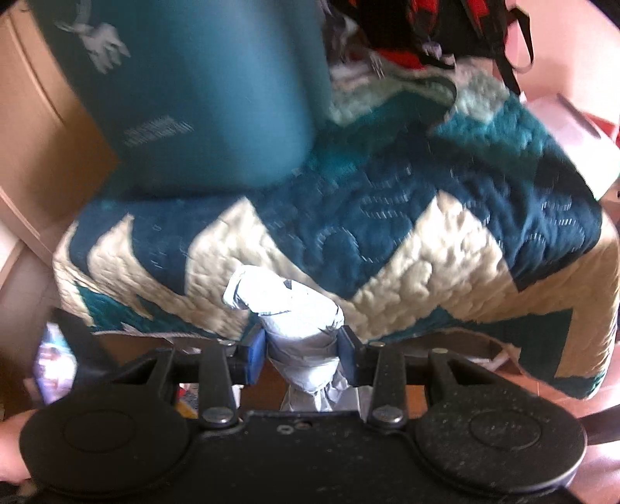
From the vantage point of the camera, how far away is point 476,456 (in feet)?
0.12

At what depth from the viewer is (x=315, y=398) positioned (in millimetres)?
137

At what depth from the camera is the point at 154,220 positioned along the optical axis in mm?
234

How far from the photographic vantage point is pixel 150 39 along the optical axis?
0.11 meters

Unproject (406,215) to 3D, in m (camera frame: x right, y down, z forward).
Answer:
(0.062, -0.029, 0.166)

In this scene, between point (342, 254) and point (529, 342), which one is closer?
point (342, 254)

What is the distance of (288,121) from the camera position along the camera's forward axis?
18.8 cm

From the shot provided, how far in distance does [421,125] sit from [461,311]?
163mm

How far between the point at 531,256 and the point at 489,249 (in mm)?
35

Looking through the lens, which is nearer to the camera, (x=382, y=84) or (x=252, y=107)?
(x=252, y=107)

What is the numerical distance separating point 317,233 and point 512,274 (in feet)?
0.45

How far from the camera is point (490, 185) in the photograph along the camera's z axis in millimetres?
160

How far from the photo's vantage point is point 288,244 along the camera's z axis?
0.599 ft

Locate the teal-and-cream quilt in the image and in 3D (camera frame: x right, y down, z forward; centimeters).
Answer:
[387,233], at (4.9, -1.7, 16.6)

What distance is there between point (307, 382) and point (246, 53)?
0.19 metres

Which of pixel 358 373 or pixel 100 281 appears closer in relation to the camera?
pixel 358 373

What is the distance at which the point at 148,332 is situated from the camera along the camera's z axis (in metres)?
0.38

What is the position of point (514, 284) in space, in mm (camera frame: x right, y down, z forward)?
(149, 16, 165)
